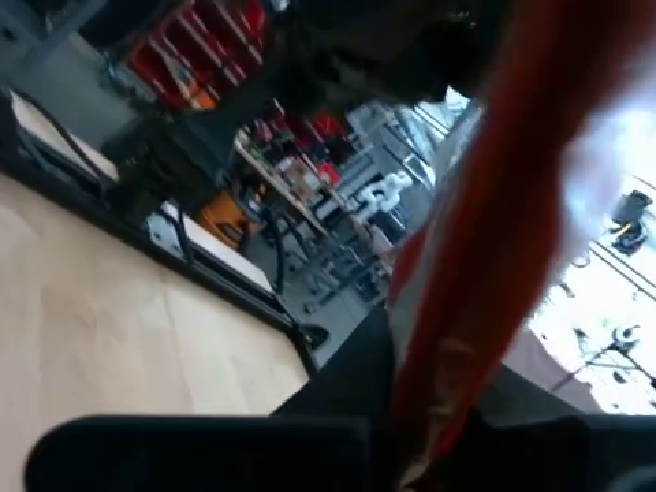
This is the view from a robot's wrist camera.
Estimate how far from the lens the spot at [78, 183] is. Roughly is fine. Tell me briefly.

The spot at [78, 183] has a depth from the camera of 472 millimeters.

What is the depth value of the spot at [119, 301]? Roughly is fine. Tell me briefly.

The spot at [119, 301] is at a depth of 430 millimeters.

Depth of the spot at [60, 290] from the viewer? Roughly is fine. Tell me briefly.

Looking through the camera, the spot at [60, 290] is about 374 millimeters away.

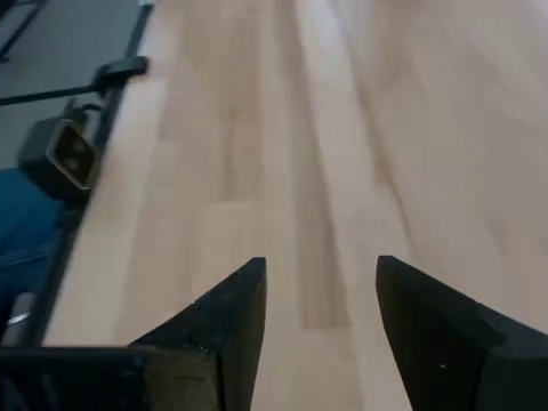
Estimate how far from the lens the spot at [298, 355] is. Roughly is fine. Tell me briefly.

The spot at [298, 355] has a depth from the camera of 195 millimeters.

What is the depth value of the spot at [118, 235]? Roughly is fine. Tell me briefly.

The spot at [118, 235] is at a depth of 264 millimeters.

Depth of the spot at [344, 95] from the viewer? Roughly is fine. Tell me briefly.

Looking through the camera, the spot at [344, 95] is about 317 millimeters away.

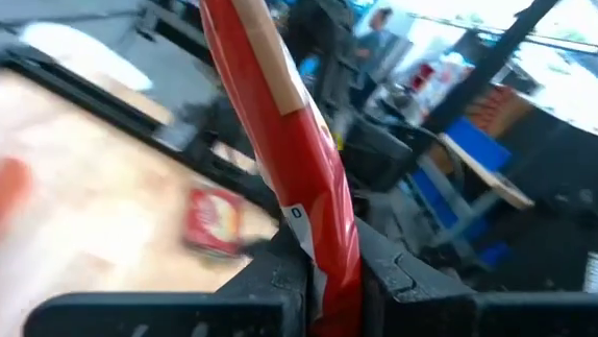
Estimate how far from the lens the spot at [562, 78] is. Roughly is fine. Tell me briefly.

The spot at [562, 78] has a depth from the camera of 3211 millimeters.

What is the depth value of the spot at [439, 225]? Roughly is fine. Tell me briefly.

The spot at [439, 225] is at a depth of 2726 millimeters.

Depth of the spot at [94, 322] from the viewer? Roughly is fine. Tell me briefly.

Looking through the camera, the spot at [94, 322] is about 35 millimeters away.

